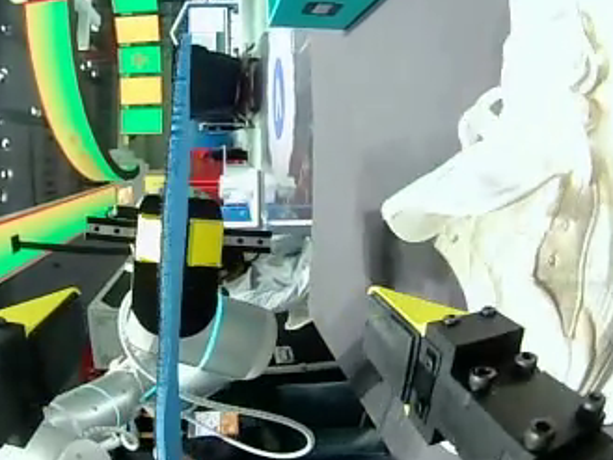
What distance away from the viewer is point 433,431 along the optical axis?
0.08m

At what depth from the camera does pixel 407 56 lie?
43.6cm

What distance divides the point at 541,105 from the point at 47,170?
9.10m

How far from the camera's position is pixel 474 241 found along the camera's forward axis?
0.20m

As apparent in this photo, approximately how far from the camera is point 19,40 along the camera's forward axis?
552.4 centimetres

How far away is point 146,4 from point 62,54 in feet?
6.73

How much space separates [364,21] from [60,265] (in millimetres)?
8293

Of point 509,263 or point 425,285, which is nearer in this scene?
point 509,263

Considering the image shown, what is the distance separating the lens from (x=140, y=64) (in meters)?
6.93

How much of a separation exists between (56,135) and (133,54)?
7.671ft

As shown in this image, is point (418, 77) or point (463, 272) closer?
point (463, 272)

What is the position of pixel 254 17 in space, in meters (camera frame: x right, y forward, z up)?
(-0.872, 6.594, 3.951)

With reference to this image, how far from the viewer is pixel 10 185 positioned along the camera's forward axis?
19.950 feet

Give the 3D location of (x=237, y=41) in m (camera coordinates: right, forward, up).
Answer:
(-1.307, 7.213, 3.766)

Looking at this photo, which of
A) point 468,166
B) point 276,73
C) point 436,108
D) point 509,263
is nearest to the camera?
point 468,166

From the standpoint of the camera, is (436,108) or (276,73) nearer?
(436,108)

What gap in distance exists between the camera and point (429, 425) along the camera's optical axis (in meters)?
0.08

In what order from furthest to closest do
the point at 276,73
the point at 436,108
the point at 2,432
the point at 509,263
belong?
1. the point at 276,73
2. the point at 436,108
3. the point at 509,263
4. the point at 2,432

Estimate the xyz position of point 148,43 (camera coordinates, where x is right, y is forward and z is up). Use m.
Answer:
(-3.127, 6.850, 3.726)

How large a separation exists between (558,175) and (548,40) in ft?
0.24

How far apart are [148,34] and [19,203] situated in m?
4.46

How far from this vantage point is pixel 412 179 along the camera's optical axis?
1.525 feet

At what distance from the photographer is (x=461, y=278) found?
21.2 centimetres
